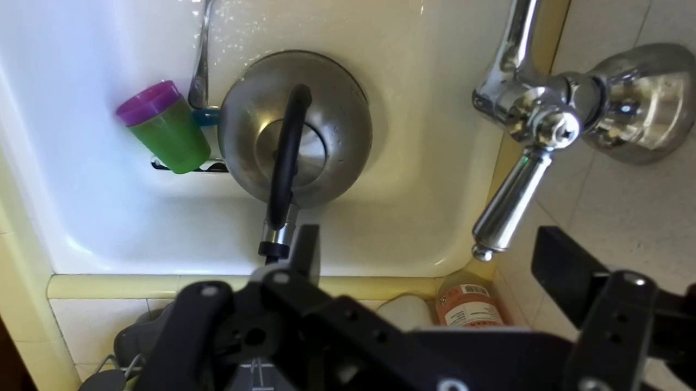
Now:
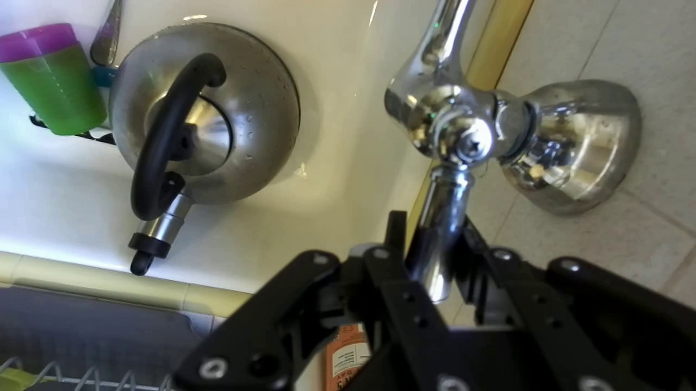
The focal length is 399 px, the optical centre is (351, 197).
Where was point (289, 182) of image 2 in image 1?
[368, 173]
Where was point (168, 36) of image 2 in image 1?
[257, 74]
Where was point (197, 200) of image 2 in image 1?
[301, 206]
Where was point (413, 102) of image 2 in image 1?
[506, 105]
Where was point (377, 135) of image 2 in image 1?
[444, 118]
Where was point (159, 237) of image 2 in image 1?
[280, 242]
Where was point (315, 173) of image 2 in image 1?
[390, 161]
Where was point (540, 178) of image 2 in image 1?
[617, 137]
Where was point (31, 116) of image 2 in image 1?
[152, 162]
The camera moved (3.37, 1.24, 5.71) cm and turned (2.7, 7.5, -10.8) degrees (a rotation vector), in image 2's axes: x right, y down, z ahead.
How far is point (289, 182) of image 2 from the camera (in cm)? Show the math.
Same point in image 1: (368, 173)
Lens distortion: small
Corrected for the turn = (368, 173) rotated by (-2.7, -7.5, 10.8) degrees = (318, 190)
Parallax in x = 318 - 289 = 29 px
Pixels from centre = 318 - 351 = -33 px
Depth = (focal length * move right - pixels from centre * move ahead) / parallax = (399 * 3.37 - (-33) * 5.71) / 29 = (1344.63 - (-188.43)) / 29 = 1533.06 / 29 = 52.9 cm
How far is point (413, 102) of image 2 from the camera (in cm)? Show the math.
Same point in image 1: (506, 105)
Lens distortion: small
Corrected for the turn = (506, 105) rotated by (-2.7, -7.5, 10.8) degrees = (460, 152)
Parallax in y = 152 - 102 = 50 px
Pixels from centre = 152 - 197 = -45 px
Depth = (focal length * move down - pixels from centre * move ahead) / parallax = (399 * 1.24 - (-45) * 5.71) / 50 = (494.76 - (-256.95)) / 50 = 751.71 / 50 = 15.0 cm
